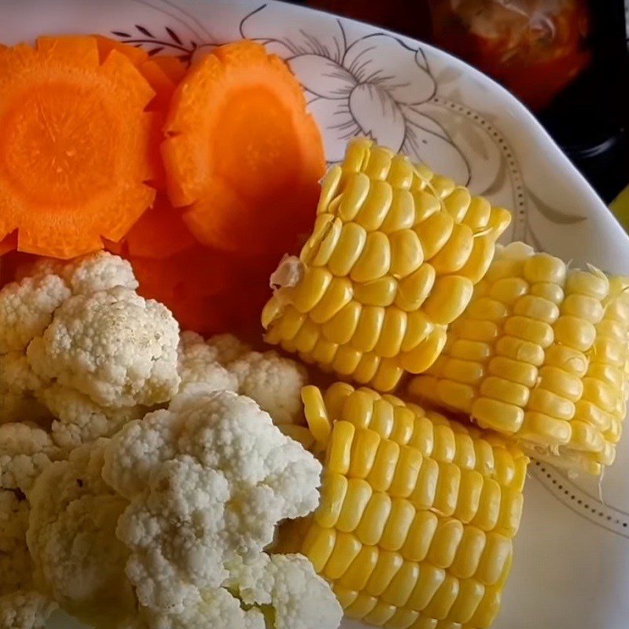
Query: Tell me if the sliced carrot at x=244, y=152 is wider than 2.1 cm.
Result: yes
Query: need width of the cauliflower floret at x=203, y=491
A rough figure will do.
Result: approx. 4 cm
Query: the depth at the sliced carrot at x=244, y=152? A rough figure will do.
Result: approx. 27 cm
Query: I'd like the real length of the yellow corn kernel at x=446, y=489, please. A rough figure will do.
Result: approx. 1 cm
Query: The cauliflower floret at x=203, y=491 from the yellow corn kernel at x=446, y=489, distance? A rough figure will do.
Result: approx. 6 cm
